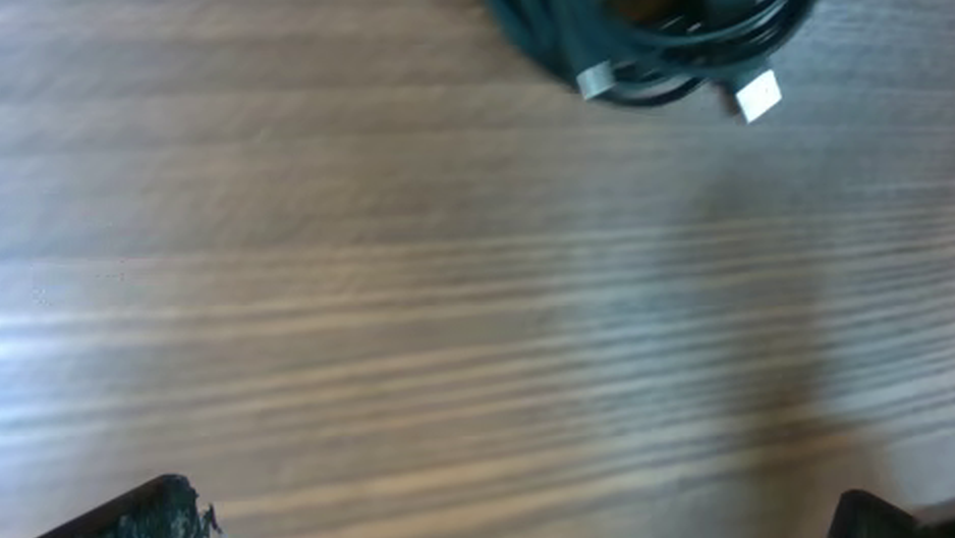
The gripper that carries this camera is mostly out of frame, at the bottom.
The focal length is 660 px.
Laterally, the small connector near 758,96 lies away from the gripper tips by 7.5 centimeters right.
The up/down offset of the small connector near 758,96 from the tool axis, in the gripper frame, is 3.3 centimeters up.
The approach-axis offset between the TCP and the small connector near 758,96 is 14.3 centimeters.
